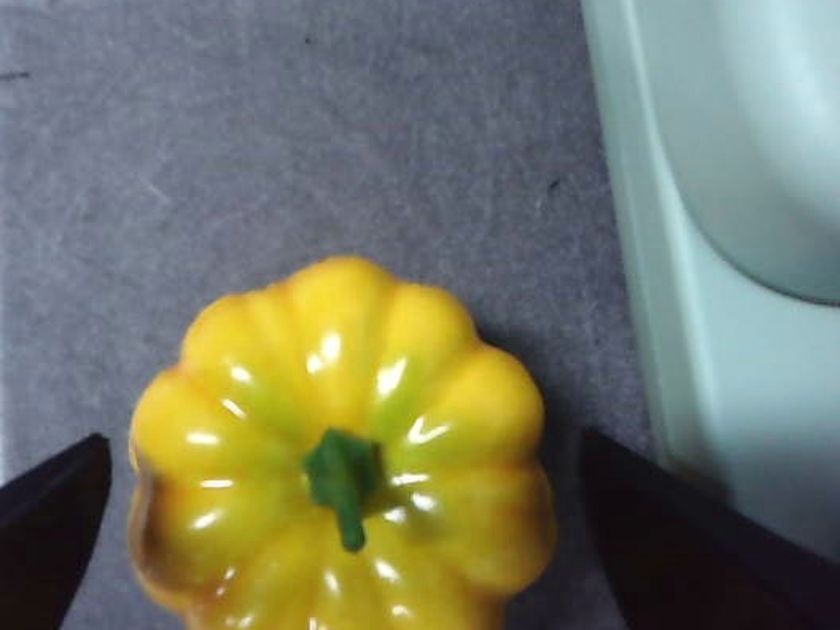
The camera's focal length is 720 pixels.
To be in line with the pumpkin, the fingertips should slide 0.1 cm left.
